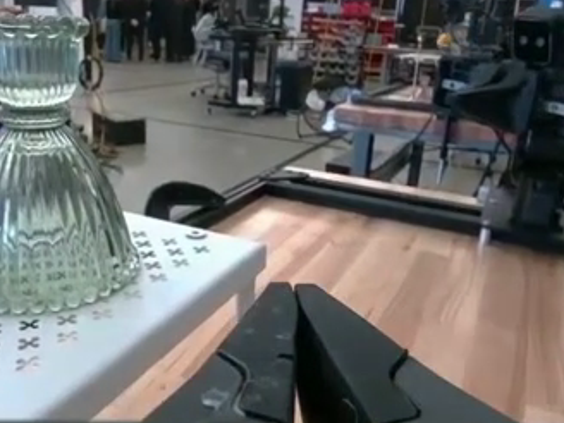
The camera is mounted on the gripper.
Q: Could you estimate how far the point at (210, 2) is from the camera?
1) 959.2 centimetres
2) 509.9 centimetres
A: 2
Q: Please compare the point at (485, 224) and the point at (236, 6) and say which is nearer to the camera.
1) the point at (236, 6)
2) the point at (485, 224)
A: 2
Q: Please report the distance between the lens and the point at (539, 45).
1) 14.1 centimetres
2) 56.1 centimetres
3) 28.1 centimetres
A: 2
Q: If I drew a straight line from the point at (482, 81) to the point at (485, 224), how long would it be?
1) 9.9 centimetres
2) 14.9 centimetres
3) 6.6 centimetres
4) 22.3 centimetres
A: 4
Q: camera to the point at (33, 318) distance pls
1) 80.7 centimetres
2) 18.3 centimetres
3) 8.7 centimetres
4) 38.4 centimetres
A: 2
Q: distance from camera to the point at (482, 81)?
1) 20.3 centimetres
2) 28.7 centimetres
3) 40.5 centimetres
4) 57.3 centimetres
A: 4
